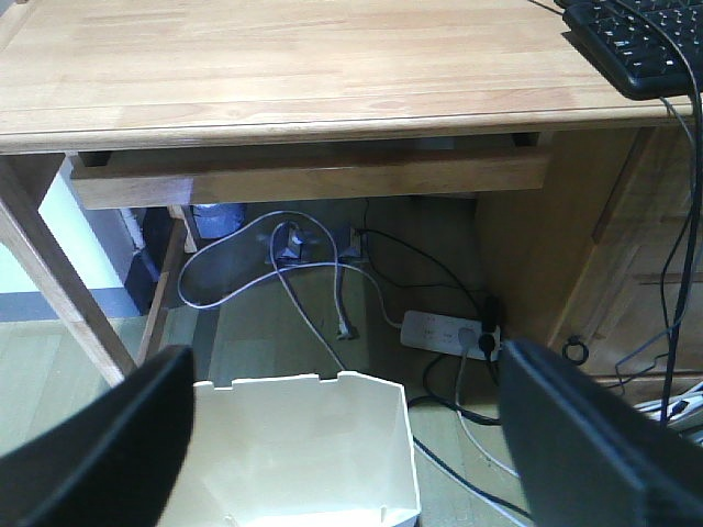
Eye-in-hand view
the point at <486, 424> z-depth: 109.3 cm.
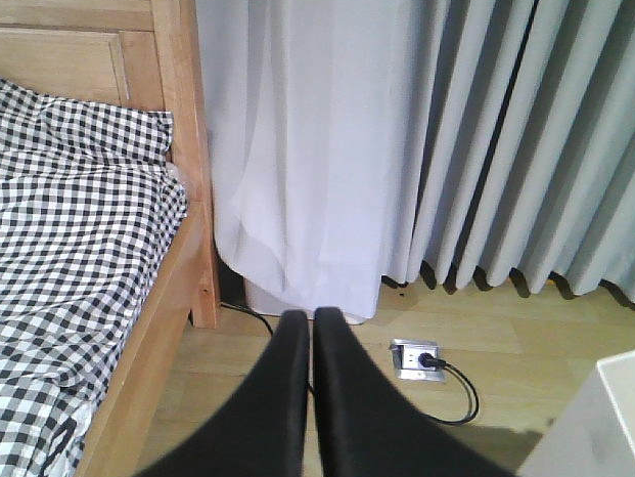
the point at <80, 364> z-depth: 59.1 cm.
